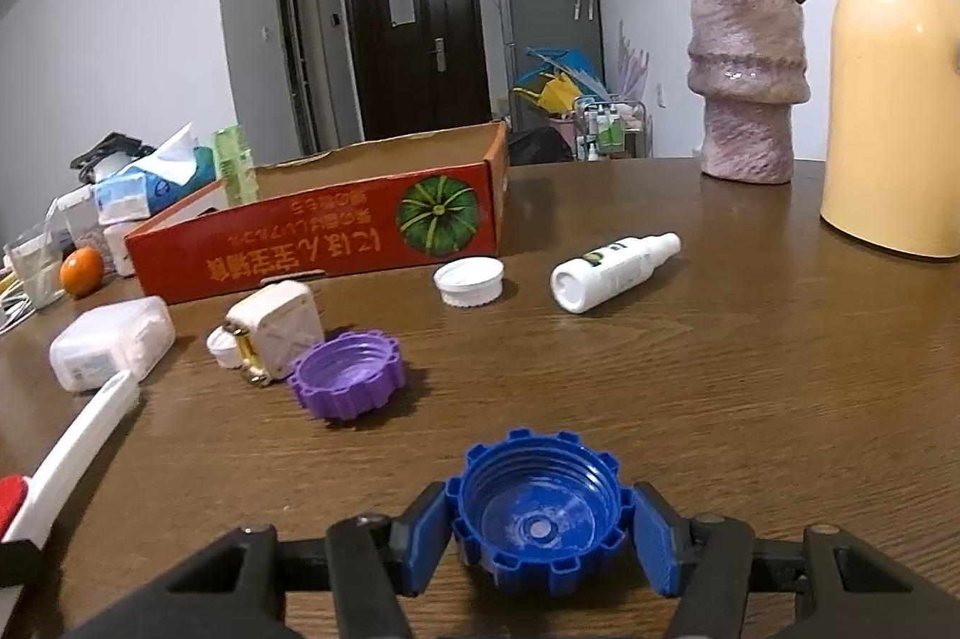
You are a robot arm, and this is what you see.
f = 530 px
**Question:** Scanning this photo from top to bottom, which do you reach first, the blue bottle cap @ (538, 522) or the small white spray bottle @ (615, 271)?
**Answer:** the small white spray bottle

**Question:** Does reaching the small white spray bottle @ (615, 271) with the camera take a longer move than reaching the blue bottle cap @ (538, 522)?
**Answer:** yes

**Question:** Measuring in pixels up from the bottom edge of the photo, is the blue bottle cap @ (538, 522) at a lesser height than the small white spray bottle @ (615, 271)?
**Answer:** yes

